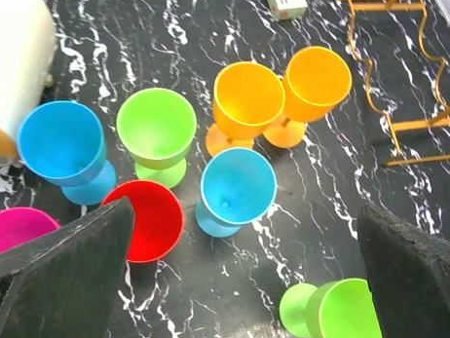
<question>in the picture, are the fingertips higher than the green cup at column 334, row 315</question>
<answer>Yes.</answer>
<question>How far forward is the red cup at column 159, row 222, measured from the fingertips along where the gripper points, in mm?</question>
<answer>Around 146 millimetres to go.</answer>
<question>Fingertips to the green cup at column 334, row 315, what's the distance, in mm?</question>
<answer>It's 350 millimetres.</answer>
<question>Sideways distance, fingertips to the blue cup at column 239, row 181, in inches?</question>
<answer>0.5 inches left, approximately.</answer>
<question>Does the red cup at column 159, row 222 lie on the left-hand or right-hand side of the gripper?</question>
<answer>Left for the red cup at column 159, row 222.</answer>
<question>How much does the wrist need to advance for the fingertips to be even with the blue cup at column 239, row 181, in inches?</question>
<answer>8.3 inches.</answer>
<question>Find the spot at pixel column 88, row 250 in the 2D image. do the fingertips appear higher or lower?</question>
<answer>The fingertips are higher in the 2D image.</answer>
